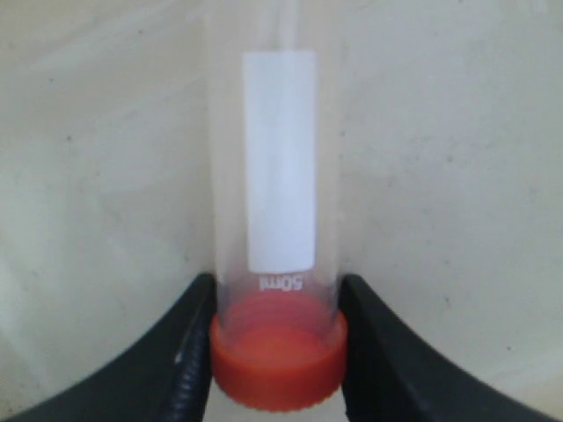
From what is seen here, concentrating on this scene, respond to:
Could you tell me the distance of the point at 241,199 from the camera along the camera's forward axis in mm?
106

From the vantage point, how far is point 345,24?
0.332 feet

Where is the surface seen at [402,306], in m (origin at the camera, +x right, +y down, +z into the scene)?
(0.035, 0.033, 0.125)

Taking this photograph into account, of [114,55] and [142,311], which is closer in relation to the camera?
[114,55]

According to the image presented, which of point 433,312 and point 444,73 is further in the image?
point 433,312

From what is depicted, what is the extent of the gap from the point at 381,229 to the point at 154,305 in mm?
68

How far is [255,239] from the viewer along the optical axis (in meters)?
0.107

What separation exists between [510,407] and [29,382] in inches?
5.19

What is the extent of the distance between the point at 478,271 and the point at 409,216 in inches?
1.04

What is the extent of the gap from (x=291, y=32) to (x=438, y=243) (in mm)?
68

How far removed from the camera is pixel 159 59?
103 mm

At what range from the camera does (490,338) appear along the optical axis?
13.0cm

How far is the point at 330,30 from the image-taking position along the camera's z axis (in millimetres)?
99

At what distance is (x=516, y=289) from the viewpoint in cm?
12.4

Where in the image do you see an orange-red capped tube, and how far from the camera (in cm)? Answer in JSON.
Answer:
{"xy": [277, 176], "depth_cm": 10.3}

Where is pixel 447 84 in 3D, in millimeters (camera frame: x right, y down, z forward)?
(41, -26, 106)

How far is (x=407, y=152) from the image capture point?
111mm
